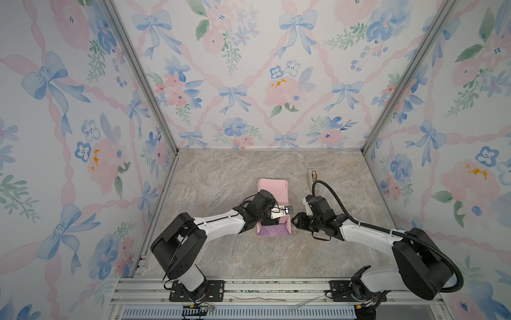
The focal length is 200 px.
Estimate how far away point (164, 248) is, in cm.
46.5
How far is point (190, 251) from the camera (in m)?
0.446
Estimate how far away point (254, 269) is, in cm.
81.2
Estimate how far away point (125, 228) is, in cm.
80.6
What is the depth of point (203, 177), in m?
1.114
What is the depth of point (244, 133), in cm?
119.9
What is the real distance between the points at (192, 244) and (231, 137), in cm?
81.8
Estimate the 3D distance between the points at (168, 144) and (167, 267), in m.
0.921
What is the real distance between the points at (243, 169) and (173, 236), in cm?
71.1
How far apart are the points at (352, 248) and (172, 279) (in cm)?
74.1
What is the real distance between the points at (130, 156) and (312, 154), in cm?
96.2
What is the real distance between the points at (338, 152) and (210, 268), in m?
0.965
